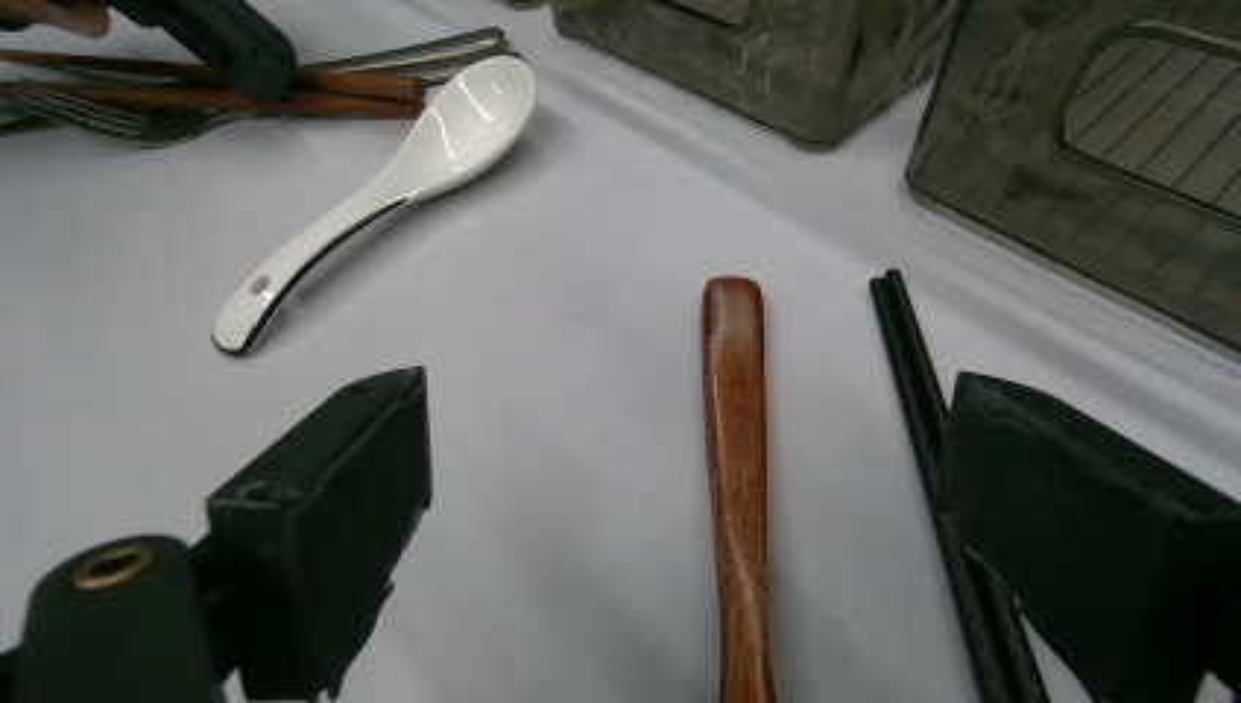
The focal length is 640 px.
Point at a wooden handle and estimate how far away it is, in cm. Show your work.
Pixel: (739, 440)
Endpoints: (712, 490), (764, 488)
Apparent span = √((764 - 712)² + (490 - 488)²) = 52 px
Physical span ≈ 1.1 cm
Depth = focal length · physical span / apparent span = 640 · 1.1 / 52 = 13.5 cm
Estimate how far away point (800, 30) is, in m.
0.19
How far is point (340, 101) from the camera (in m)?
0.25
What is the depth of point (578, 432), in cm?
15.2
